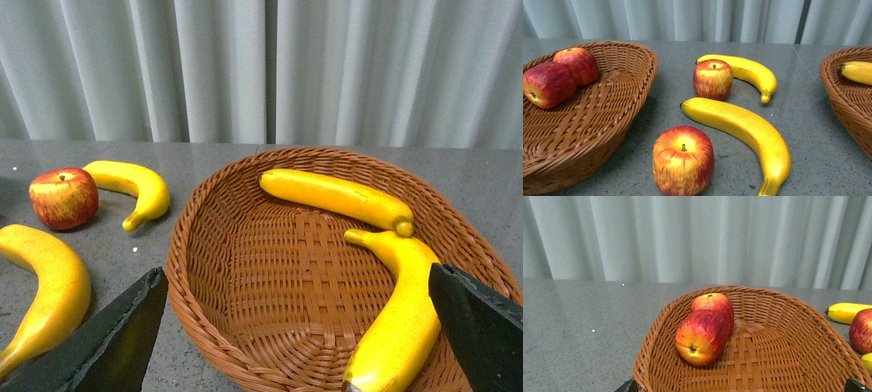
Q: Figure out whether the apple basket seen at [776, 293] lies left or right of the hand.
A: Right
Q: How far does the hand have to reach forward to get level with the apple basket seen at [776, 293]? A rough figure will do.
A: Approximately 32 cm
